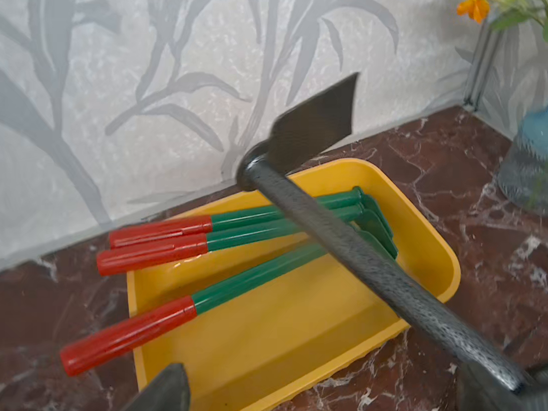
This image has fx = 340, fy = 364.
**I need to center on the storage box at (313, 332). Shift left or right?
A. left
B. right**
A. left

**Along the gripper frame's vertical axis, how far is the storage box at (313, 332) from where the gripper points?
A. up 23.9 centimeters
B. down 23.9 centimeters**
B. down 23.9 centimeters

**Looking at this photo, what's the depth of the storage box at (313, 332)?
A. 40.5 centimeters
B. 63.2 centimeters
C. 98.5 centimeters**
A. 40.5 centimeters

